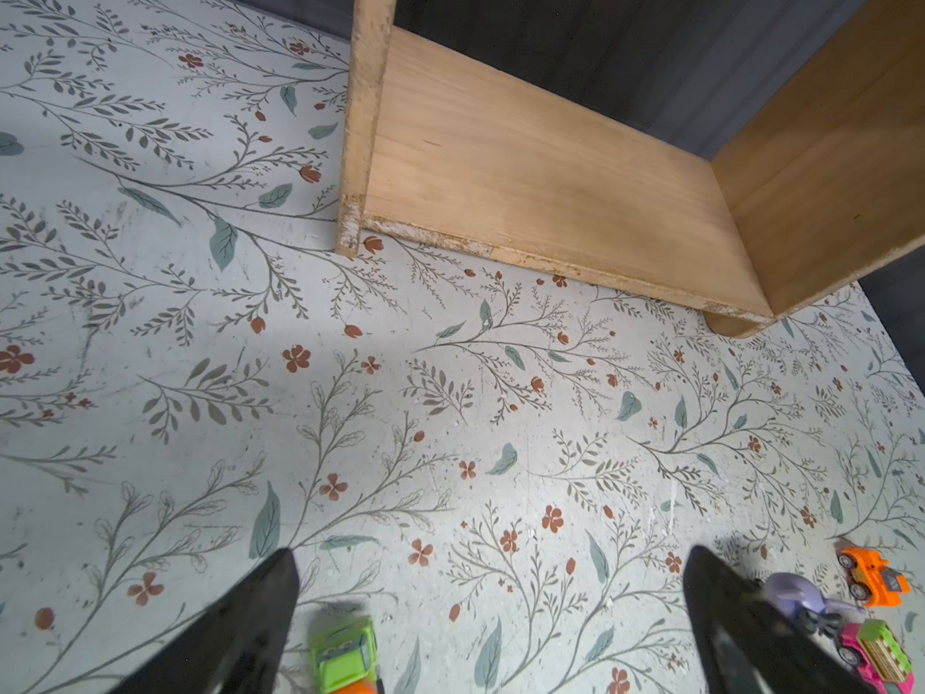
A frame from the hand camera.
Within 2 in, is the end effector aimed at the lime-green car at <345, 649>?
No
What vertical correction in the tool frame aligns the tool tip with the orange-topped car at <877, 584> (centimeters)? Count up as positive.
-23.5
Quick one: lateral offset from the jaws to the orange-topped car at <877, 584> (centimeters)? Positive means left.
-33.8
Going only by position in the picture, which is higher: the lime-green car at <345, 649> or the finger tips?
The finger tips
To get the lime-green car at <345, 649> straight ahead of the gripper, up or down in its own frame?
down
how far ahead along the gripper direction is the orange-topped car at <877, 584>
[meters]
0.150
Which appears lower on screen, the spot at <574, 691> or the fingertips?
The spot at <574, 691>
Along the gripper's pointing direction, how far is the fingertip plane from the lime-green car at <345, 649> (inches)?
1.6
